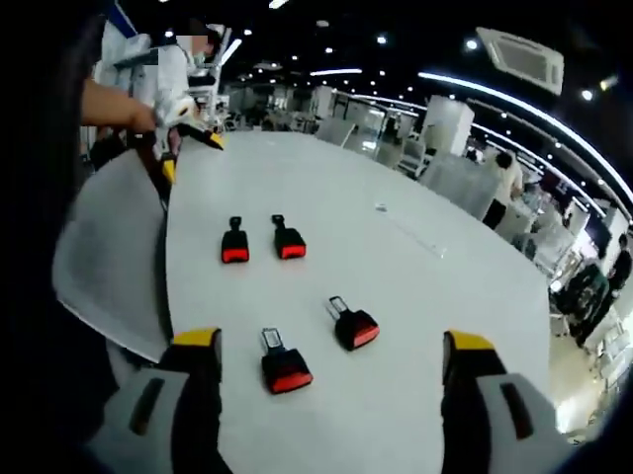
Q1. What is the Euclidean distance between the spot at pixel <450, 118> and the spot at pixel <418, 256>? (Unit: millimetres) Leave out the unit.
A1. 4128

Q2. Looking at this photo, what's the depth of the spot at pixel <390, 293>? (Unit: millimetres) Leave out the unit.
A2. 336

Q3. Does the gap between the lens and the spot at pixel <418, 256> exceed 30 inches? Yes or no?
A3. No.

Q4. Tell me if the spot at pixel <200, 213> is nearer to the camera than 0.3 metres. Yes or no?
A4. No.

